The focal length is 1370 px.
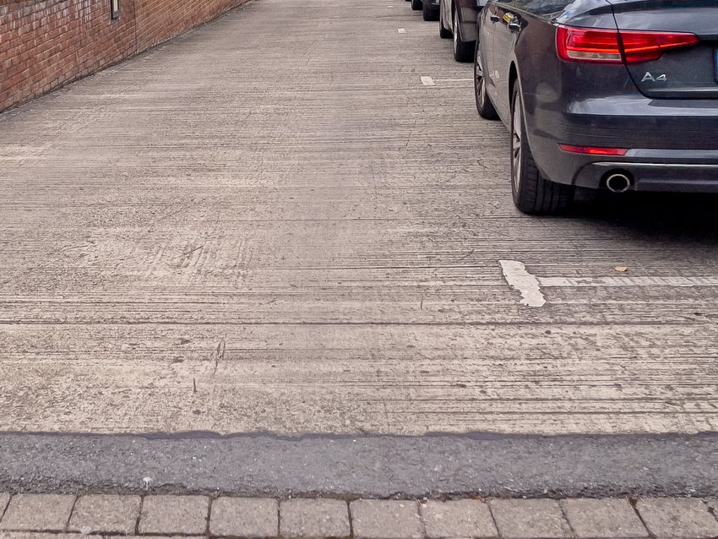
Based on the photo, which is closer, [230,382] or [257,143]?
[230,382]

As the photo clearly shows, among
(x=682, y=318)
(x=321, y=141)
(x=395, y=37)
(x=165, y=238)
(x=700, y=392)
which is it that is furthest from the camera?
(x=395, y=37)

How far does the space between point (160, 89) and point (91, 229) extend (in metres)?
6.84

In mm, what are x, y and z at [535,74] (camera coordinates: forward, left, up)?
(6437, -834, 917)

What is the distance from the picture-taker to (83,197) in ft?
25.2

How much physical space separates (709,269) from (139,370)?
2.57 meters

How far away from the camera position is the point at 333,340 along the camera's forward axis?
4.96 metres

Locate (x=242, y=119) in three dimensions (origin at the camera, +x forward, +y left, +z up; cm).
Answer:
(1088, 93, 120)

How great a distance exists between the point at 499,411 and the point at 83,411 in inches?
51.1

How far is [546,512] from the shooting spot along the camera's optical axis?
3642 mm

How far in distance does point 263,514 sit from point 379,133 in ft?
21.4

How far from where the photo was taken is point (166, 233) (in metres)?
6.70

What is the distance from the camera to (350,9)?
93.1 feet

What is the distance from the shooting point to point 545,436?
409cm

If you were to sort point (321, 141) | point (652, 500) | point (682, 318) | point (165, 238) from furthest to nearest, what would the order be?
point (321, 141)
point (165, 238)
point (682, 318)
point (652, 500)

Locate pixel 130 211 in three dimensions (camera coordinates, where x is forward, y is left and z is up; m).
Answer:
(7.26, 1.21, 0.31)

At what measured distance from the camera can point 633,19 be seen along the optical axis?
19.0ft

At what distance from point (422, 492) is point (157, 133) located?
693cm

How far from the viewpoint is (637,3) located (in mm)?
5832

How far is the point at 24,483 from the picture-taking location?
381cm

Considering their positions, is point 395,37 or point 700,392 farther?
point 395,37

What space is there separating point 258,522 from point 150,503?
1.04ft
